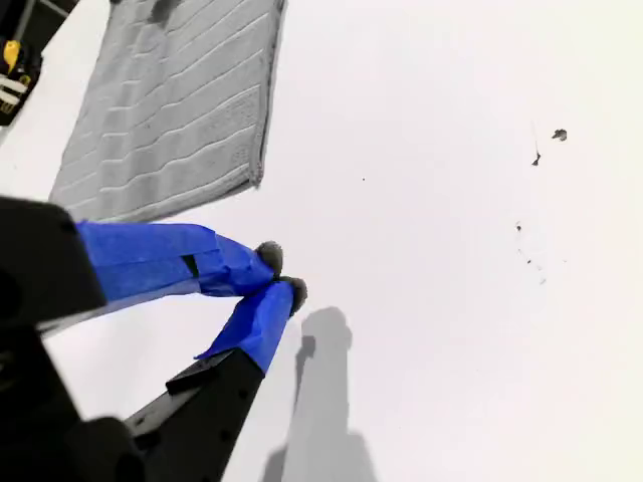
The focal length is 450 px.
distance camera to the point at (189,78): 12.0 in
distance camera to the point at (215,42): 11.7 in
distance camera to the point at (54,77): 24.1 in
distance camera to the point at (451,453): 4.7 in
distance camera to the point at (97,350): 10.1 in
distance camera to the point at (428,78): 6.7 in
